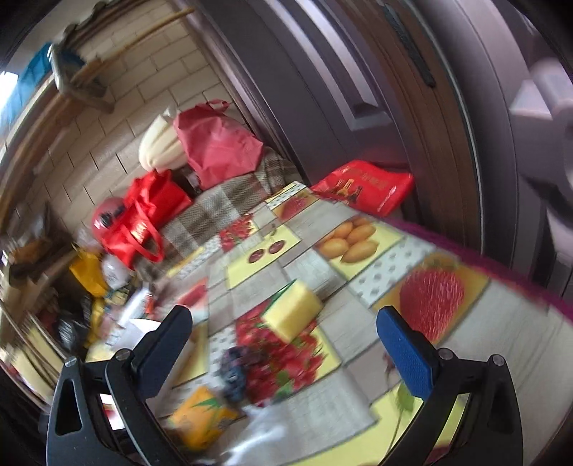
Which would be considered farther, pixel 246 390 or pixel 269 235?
pixel 269 235

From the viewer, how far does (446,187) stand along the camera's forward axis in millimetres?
296

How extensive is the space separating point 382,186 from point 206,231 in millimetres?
603

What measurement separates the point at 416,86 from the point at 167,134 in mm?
785

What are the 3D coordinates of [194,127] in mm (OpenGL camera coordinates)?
(-309, 396, -639)

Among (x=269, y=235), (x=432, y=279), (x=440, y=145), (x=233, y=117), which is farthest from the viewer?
(x=233, y=117)

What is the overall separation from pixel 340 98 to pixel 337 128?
0.134 metres

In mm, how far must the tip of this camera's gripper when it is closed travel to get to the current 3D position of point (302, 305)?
99

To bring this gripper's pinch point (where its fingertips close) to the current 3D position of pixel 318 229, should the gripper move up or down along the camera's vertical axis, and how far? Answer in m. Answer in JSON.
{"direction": "up", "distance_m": 0.059}

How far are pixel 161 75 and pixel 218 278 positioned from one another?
110.4cm

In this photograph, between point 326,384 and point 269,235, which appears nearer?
point 326,384

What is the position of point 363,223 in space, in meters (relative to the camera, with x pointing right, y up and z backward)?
(0.122, 0.029, -0.327)

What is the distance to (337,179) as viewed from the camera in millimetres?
734

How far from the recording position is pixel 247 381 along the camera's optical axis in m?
0.208

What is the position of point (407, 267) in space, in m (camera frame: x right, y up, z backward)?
(0.134, -0.027, -0.213)

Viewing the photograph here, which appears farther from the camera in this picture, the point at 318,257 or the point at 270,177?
the point at 270,177

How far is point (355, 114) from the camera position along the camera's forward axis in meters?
0.570

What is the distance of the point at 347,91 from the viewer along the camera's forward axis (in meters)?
0.525

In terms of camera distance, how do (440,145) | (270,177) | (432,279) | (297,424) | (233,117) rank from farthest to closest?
1. (233,117)
2. (270,177)
3. (440,145)
4. (432,279)
5. (297,424)

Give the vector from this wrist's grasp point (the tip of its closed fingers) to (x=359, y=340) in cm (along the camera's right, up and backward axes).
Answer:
(6.9, -5.5, -5.5)

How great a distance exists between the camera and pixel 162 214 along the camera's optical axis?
27.42 inches

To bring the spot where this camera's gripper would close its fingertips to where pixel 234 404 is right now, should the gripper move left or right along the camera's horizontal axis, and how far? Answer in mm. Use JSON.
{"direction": "left", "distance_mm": 54}

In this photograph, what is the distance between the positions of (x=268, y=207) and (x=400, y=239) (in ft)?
1.278

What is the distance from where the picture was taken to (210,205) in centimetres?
73.5

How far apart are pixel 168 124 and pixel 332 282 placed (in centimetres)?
77.7

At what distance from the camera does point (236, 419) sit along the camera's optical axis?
17.0cm

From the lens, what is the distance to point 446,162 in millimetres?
265
